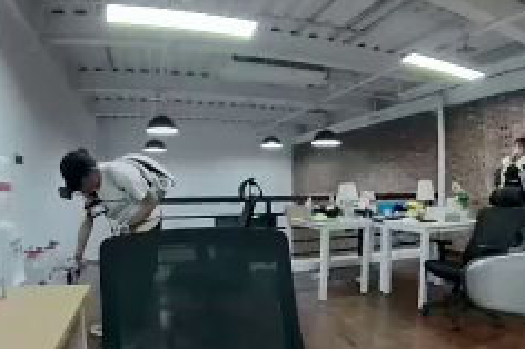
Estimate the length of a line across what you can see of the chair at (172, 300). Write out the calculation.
Actual span ≈ 47.7 cm
Edge pixels: (100, 310), (292, 284)
Apparent span = sqrt((292 - 100)^2 + (310 - 284)^2) = 194 px
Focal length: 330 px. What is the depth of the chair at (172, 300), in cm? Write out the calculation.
Depth = focal length * actual span / apparent span = 330 * 47.7 / 194 = 81.1 cm
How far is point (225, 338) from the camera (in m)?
0.777
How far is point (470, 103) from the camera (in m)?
4.401
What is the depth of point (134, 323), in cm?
74.1
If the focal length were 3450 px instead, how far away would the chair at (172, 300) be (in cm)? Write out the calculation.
Depth = focal length * actual span / apparent span = 3450 * 47.7 / 194 = 848.3 cm
